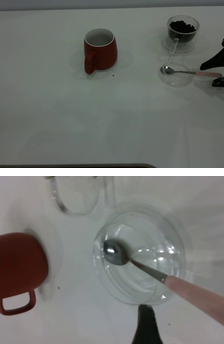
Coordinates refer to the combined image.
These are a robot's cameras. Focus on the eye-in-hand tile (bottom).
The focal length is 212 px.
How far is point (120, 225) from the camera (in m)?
0.198
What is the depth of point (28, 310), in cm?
34.5
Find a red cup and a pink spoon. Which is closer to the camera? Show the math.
Red cup: at (19, 265), depth ≈ 28.4 cm
Pink spoon: at (147, 267), depth ≈ 18.5 cm
Comparison: 18.5 < 28.4
Answer: pink spoon
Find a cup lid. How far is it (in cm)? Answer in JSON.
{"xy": [138, 254], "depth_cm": 19.4}
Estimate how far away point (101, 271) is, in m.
0.237
